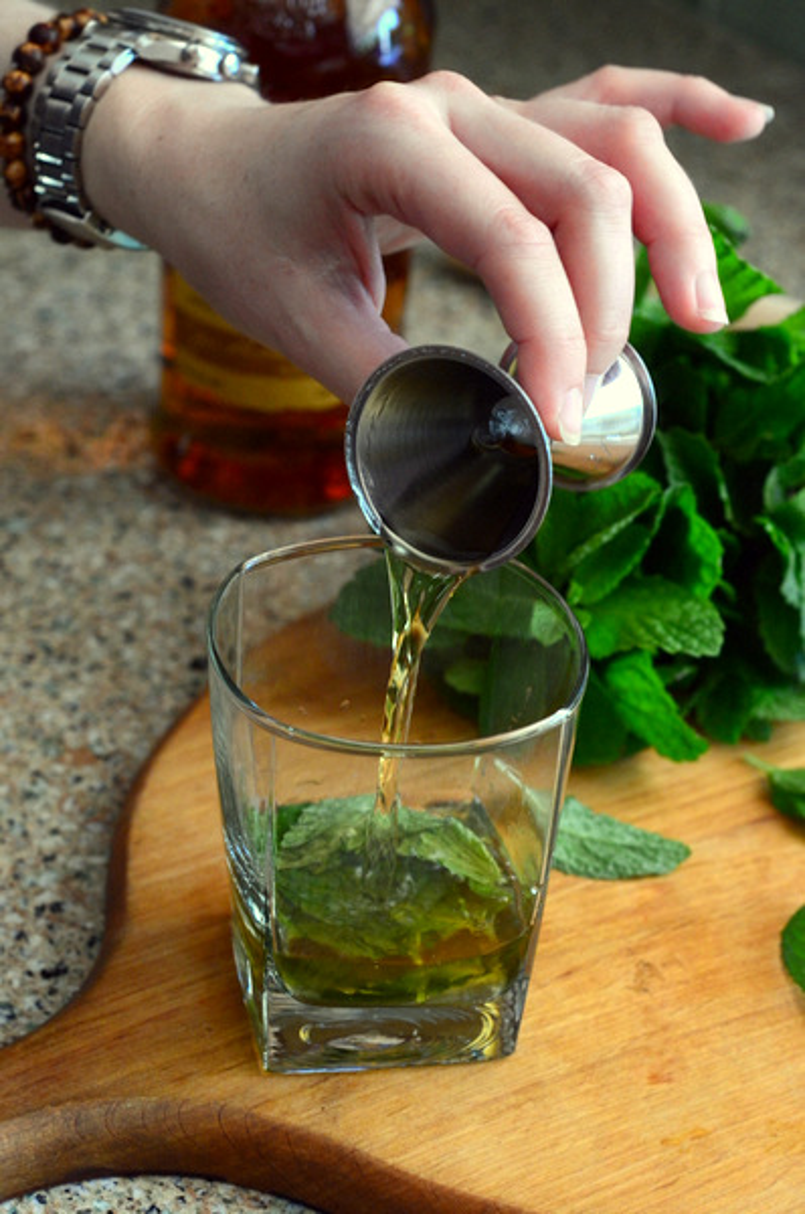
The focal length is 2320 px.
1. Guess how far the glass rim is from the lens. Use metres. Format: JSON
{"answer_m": 0.444}
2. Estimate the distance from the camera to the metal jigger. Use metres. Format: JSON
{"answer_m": 0.467}
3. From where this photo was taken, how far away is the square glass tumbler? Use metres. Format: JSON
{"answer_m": 0.486}
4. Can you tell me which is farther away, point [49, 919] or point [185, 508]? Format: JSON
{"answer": "point [185, 508]"}
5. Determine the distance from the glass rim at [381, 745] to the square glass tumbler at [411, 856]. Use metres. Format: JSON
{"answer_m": 0.050}
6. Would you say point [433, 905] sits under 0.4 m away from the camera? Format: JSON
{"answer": false}
